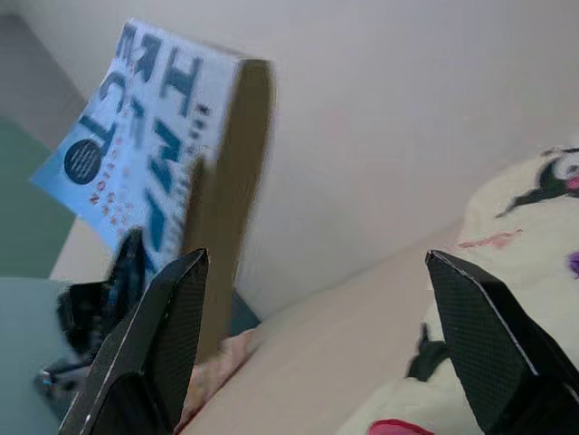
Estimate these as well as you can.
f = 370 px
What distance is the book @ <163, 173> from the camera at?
about 0.230 m
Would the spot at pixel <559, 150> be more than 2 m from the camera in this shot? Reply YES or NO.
NO
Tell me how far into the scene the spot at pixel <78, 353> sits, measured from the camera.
about 0.232 m
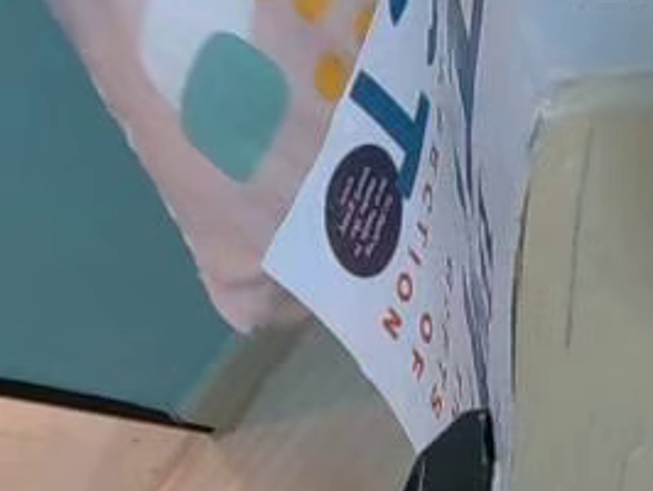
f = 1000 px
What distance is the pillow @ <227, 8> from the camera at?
about 0.351 m
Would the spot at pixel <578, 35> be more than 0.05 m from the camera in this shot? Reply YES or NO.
YES
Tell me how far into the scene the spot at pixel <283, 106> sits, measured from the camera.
about 0.358 m
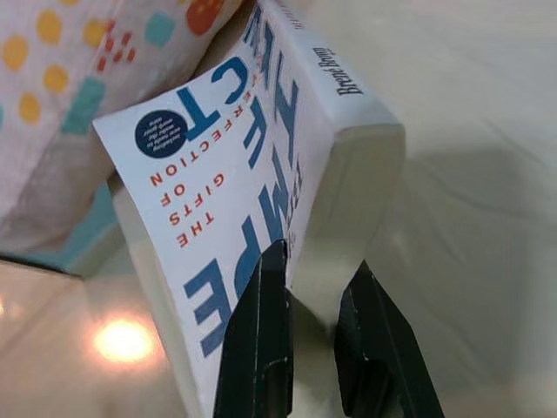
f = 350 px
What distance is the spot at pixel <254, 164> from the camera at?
about 0.148 m
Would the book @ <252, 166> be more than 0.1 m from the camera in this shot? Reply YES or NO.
YES
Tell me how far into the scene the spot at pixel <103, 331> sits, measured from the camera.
about 0.820 m
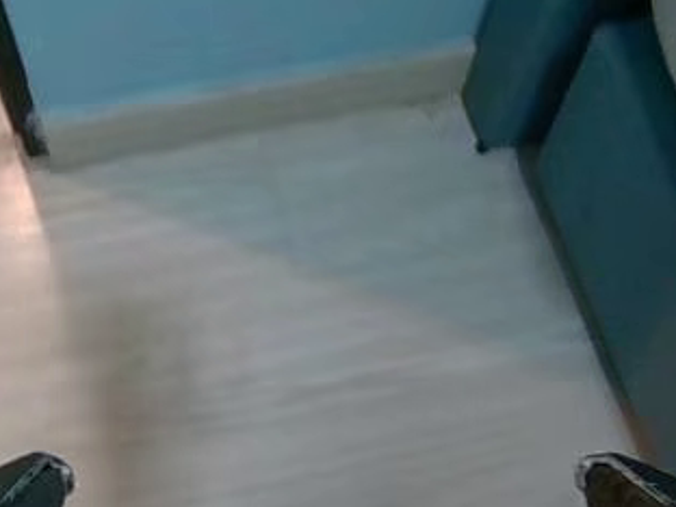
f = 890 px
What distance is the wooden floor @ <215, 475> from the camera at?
about 0.746 m
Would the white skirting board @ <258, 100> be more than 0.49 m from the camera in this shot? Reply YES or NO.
YES
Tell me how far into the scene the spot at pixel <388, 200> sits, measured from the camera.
about 0.895 m
